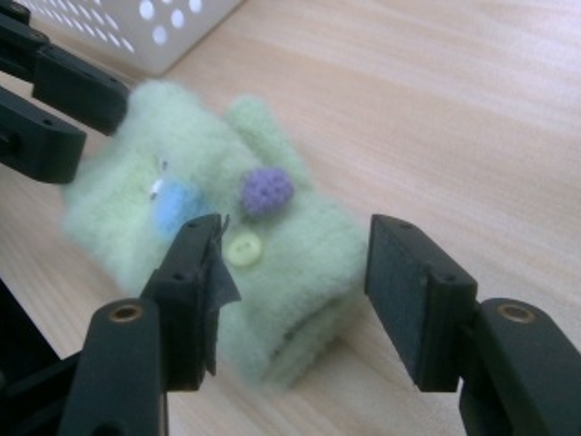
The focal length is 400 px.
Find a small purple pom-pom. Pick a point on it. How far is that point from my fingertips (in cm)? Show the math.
Where the fingertips would meet: at (290, 240), depth ≈ 11.2 cm
Small purple pom-pom: at (269, 188), depth ≈ 12.4 cm
Ahead = object depth - fingertip depth = 12.4 - 11.2 = 1.2 cm
Right of the fingertips ≈ -0.5 cm
Down from the fingertips ≈ -1.6 cm
Straight-line distance = √(ahead² + right² + down²) = √(1.2² + (-0.5)² + (-1.6)²) = 2.1 cm
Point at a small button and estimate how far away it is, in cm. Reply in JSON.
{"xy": [244, 249], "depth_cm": 12.0}
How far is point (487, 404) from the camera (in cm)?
6.4
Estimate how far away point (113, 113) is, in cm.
16.6
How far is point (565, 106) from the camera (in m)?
0.158
